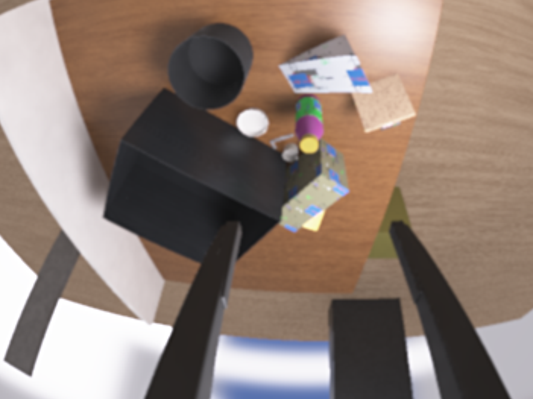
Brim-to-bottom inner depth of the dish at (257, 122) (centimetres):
1.3
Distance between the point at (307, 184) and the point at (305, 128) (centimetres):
13.0
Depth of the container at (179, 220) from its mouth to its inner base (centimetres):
19.5
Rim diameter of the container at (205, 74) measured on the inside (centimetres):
13.2
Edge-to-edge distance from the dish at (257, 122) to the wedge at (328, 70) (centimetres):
7.9
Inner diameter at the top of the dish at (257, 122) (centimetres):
6.1
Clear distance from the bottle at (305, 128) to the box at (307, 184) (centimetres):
6.0
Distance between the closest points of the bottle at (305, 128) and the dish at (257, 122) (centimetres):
6.5
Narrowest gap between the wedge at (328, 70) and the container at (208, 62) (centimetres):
5.0
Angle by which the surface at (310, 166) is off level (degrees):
90
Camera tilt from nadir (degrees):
46
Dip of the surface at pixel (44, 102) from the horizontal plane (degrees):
90
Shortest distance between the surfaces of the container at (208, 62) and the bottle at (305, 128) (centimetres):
11.2
